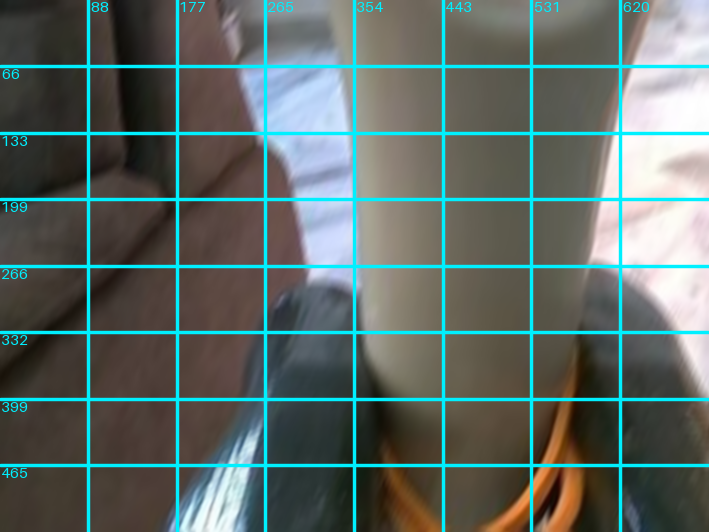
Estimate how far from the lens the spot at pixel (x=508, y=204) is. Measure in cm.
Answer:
About 6.2 cm.
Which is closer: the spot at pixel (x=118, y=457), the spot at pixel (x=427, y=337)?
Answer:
The spot at pixel (x=427, y=337).
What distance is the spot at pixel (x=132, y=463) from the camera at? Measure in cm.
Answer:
About 85.1 cm.
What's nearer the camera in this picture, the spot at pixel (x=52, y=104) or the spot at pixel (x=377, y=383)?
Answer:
The spot at pixel (x=377, y=383).
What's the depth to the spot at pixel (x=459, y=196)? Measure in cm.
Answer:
About 6.2 cm.
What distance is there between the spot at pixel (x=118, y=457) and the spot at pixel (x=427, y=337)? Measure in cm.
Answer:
About 82.4 cm.
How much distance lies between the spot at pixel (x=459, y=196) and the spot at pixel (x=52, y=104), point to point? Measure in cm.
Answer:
About 84.2 cm.
